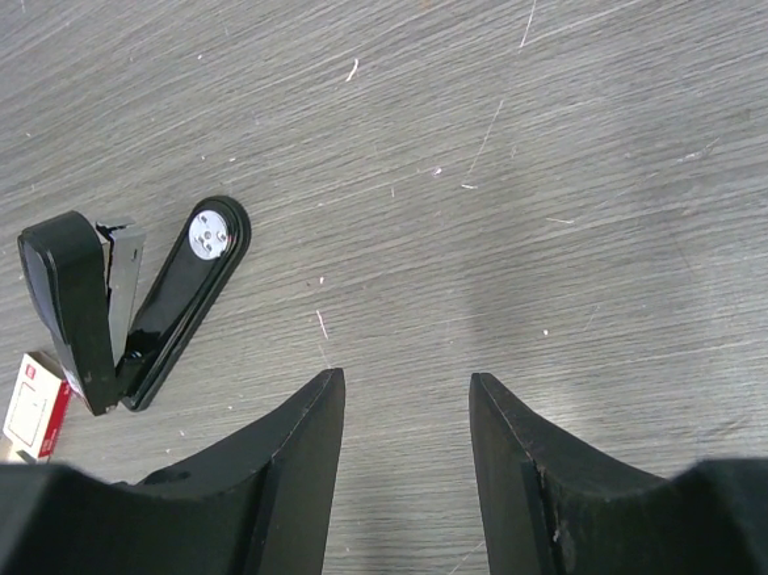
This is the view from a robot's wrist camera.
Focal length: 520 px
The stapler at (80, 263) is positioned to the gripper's left.
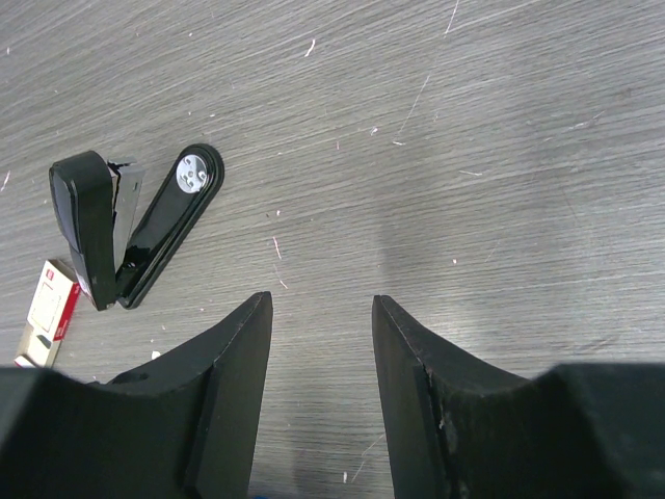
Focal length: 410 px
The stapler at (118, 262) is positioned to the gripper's left.
